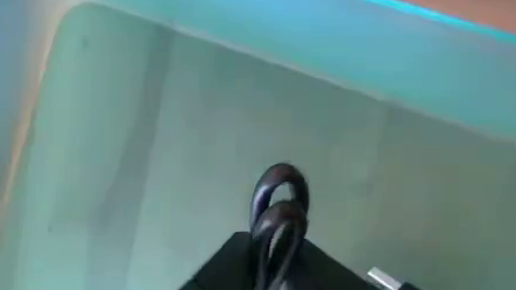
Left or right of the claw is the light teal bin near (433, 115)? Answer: From what I can see, right.
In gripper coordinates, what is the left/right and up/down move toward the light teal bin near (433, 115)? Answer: Move the gripper 2.4in right and 1.4in up.
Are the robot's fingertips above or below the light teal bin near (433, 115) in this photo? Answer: In the photo, the robot's fingertips are below the light teal bin near (433, 115).
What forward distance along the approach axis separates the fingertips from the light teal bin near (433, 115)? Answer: 1.6in more.
